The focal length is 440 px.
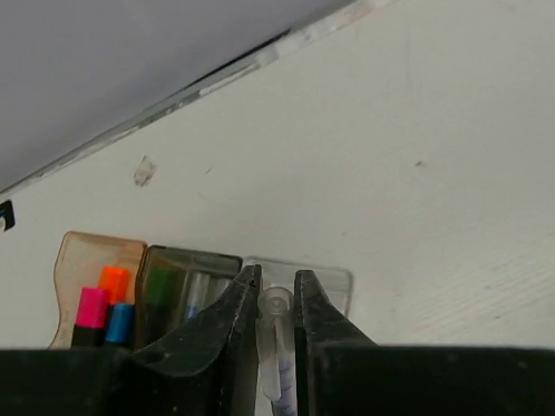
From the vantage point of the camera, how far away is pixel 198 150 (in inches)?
17.28

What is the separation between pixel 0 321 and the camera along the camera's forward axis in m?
0.434

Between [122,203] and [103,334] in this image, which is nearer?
[103,334]

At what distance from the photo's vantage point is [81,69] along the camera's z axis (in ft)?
1.362

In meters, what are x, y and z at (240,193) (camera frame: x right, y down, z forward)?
(-0.034, -0.013, 0.411)

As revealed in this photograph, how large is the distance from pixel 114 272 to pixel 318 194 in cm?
19.5

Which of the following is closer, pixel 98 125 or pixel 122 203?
pixel 122 203

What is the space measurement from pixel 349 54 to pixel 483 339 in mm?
286

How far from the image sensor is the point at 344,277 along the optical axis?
35.7 centimetres

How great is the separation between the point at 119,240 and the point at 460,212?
0.276 m

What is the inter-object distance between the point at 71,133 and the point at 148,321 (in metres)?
0.234

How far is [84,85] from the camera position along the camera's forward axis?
0.430 meters

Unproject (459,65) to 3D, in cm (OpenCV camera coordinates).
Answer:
(16.6, -13.0, 39.5)

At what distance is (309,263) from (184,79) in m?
0.244

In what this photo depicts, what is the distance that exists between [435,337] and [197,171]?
261 mm

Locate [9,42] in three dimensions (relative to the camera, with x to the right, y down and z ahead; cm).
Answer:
(-21.8, -13.4, 36.9)

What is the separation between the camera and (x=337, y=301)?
1.150 feet

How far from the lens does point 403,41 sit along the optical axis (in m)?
0.419

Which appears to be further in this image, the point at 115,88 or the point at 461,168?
the point at 115,88

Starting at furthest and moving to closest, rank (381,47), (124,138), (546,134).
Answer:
1. (124,138)
2. (381,47)
3. (546,134)

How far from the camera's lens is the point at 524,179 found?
347 millimetres

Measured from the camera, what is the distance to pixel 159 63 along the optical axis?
44.2cm

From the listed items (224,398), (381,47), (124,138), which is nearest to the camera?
(224,398)
